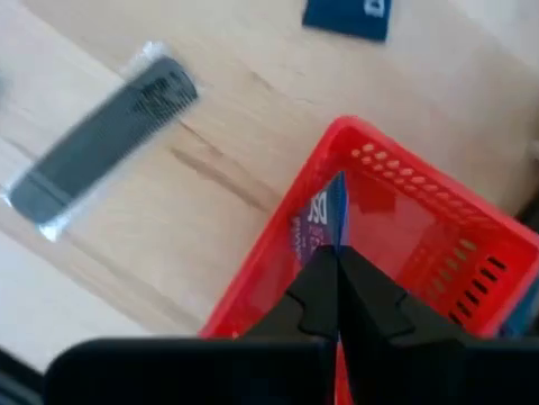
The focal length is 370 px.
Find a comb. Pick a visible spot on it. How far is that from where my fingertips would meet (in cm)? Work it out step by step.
Where the fingertips would meet: pixel (337, 263), depth ≈ 10.9 cm
Comb: pixel (158, 95), depth ≈ 20.3 cm
Ahead = object depth − fingertip depth = 20.3 − 10.9 = 9.4 cm
Right of the fingertips ≈ -9.0 cm
Down from the fingertips ≈ -7.7 cm
Straight-line distance = √(ahead² + right² + down²) = √(9.4² + (-9.0)² + (-7.7)²) = 15.1 cm
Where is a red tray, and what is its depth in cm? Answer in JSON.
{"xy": [455, 251], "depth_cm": 21.2}
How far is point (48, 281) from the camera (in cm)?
22.2
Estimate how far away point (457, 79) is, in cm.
20.2
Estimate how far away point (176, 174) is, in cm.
21.1
